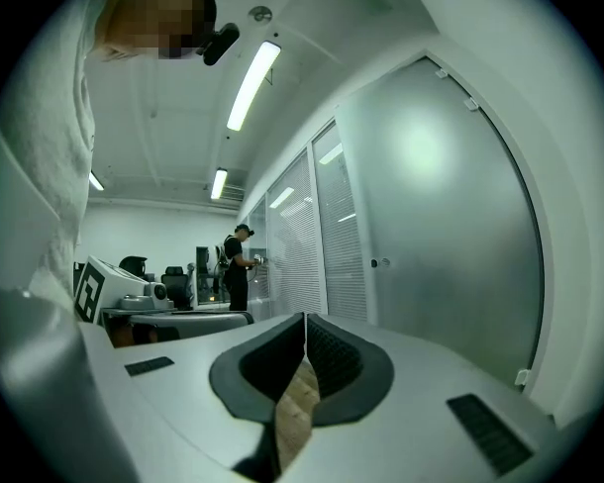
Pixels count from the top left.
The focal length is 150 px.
Estimate, in the real 3D scene, the distance from point x=288, y=131 to point x=263, y=173. -> 97 centimetres
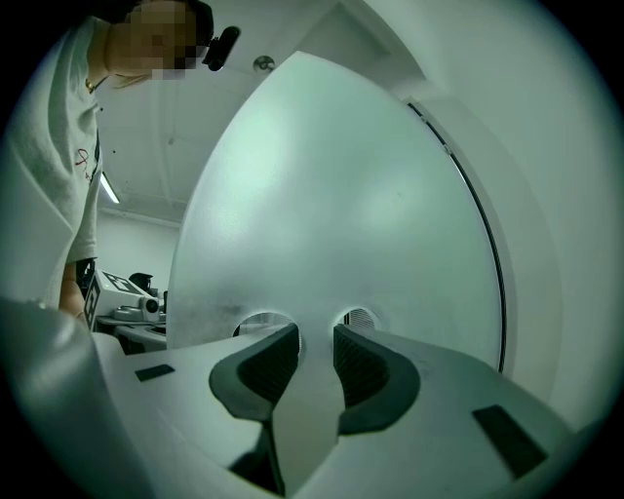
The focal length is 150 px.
Estimate, in the real 3D scene, the distance from point x=311, y=200 to point x=327, y=171. -> 3 centimetres
